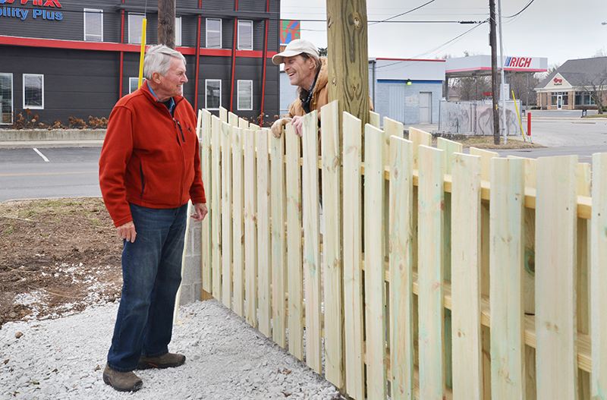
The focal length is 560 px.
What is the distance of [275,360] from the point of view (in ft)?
13.6

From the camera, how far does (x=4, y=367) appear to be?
4051mm

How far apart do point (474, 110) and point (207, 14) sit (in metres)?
15.3

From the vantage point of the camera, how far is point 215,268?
5.22 metres

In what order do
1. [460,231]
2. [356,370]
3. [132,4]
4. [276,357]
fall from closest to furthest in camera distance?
[460,231]
[356,370]
[276,357]
[132,4]

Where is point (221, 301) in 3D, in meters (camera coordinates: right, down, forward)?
(-0.78, 0.96, 5.33)

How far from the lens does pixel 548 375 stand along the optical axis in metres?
2.12

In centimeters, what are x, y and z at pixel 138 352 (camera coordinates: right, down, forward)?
(-112, 103, 380)

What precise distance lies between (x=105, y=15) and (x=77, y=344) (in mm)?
26831

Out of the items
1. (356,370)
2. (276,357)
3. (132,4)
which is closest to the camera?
(356,370)

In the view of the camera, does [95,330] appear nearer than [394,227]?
No

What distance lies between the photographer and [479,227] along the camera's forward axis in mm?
2326

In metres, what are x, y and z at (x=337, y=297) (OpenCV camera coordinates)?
(0.21, 0.61, 3.48)

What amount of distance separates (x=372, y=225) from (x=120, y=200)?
1516mm

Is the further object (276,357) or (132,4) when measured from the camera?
(132,4)

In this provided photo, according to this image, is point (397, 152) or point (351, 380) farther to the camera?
point (351, 380)

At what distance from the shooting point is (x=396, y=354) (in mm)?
2986

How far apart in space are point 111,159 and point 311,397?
1933 mm

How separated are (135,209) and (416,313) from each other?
6.07ft

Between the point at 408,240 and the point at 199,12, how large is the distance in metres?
29.0

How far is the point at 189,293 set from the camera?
18.0 feet

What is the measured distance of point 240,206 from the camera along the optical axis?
465cm

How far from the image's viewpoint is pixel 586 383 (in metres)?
2.18
